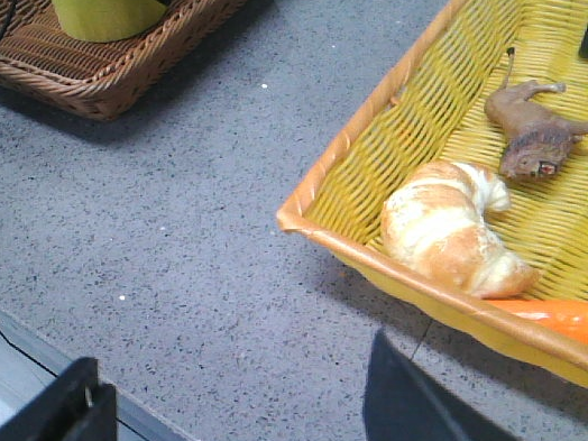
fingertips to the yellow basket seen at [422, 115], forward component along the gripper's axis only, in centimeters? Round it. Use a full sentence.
The approach-axis offset between the TCP and the yellow basket seen at [422, 115] is 31 centimeters.
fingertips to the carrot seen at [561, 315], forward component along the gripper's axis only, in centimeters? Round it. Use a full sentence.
The approach-axis offset between the TCP and the carrot seen at [561, 315] is 16 centimeters.
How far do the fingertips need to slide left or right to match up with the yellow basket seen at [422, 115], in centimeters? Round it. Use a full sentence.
Relative to the jaws, the side-to-side position of the yellow basket seen at [422, 115] is 14 centimeters to the right.
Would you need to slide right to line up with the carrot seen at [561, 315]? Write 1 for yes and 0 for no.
1
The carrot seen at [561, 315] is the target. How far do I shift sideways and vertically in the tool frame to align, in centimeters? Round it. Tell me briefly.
Go 17 centimeters to the right and 7 centimeters down.
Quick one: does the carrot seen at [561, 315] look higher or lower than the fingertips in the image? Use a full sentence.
The carrot seen at [561, 315] is higher in the image.
